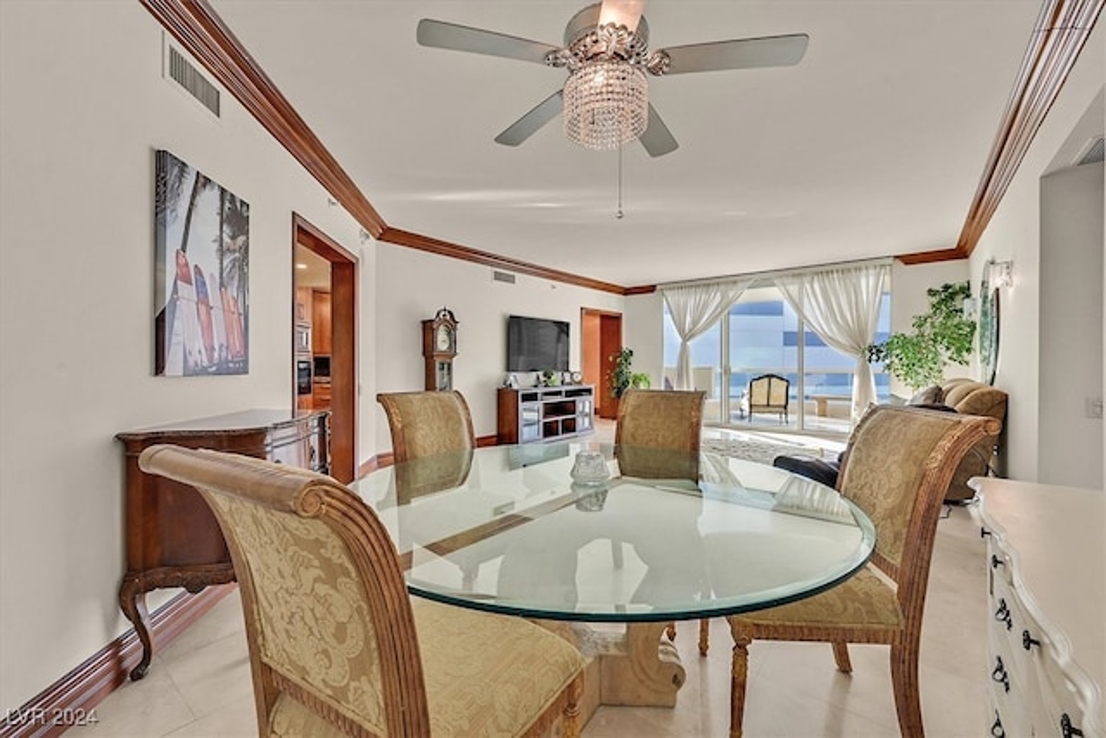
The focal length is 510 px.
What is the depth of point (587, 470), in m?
2.096
